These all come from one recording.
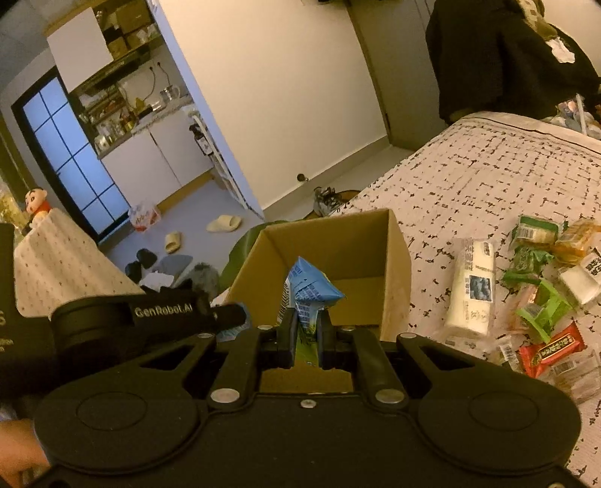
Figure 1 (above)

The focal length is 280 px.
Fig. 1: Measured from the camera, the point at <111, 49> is 1.5 metres away.
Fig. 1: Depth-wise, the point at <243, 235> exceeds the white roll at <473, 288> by 1.2 metres.
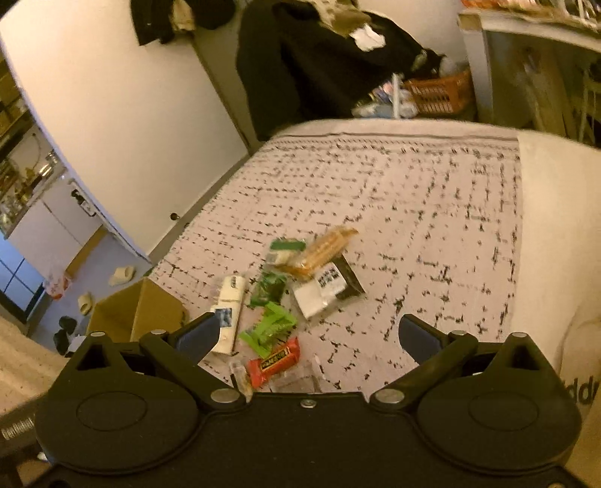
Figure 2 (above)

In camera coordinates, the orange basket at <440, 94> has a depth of 0.5 metres.
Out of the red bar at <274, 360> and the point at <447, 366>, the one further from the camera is the red bar at <274, 360>.
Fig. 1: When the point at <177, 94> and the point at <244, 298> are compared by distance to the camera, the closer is the point at <244, 298>.
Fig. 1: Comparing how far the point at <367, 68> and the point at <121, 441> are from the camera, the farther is the point at <367, 68>.
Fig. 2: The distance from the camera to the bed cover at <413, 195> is 0.4 metres.
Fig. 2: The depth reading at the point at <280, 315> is 0.3 metres.
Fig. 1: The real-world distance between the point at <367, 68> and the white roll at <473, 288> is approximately 1.5 metres.
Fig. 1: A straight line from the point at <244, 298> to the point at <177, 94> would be 2.7 metres long.
